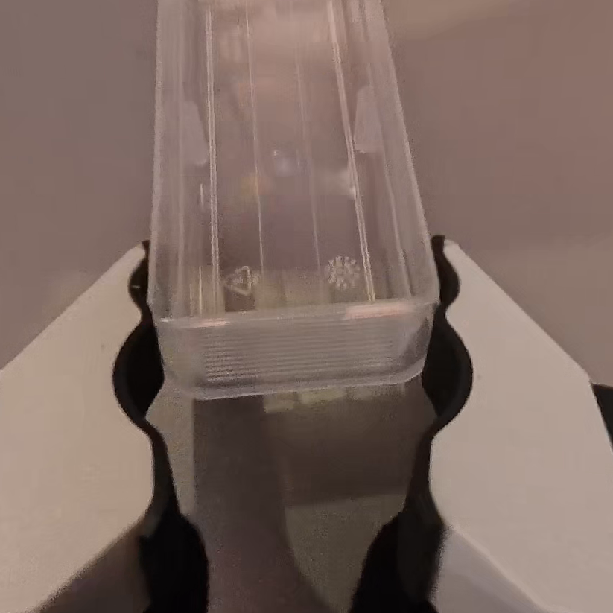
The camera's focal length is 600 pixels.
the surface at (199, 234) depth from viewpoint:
0.150 m
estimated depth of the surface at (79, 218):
0.191 m
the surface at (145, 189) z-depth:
0.191 m
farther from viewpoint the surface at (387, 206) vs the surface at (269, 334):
The surface at (387, 206)
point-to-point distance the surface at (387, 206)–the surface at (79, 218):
0.105 m
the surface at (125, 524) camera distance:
0.070 m
